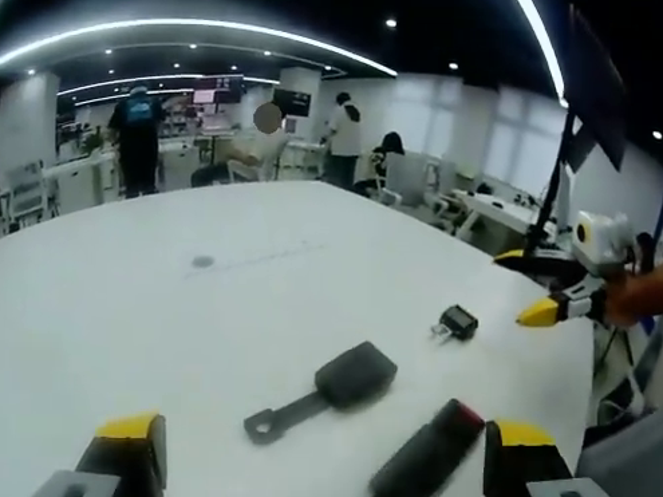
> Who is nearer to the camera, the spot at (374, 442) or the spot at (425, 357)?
the spot at (374, 442)
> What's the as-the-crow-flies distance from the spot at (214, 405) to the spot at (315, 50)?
about 641.7 cm
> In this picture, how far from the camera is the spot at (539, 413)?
about 24.4 cm
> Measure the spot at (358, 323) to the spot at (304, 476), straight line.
about 22.2 cm
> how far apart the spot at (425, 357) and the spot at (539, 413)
about 18.4 cm
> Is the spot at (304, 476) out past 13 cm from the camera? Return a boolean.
true
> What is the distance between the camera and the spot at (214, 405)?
about 21.6 cm
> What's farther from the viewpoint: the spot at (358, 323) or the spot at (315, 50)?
the spot at (315, 50)
